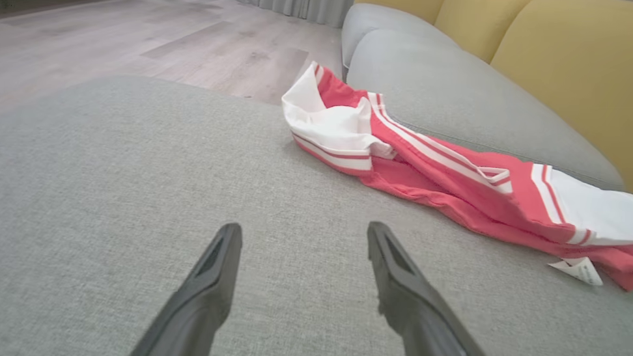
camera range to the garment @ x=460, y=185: 27.3 cm
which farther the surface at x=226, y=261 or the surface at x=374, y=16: the surface at x=374, y=16
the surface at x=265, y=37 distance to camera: 238.8 cm
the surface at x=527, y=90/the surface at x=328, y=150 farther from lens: the surface at x=527, y=90
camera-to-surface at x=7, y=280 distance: 15.5 cm
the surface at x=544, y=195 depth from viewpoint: 29.1 cm
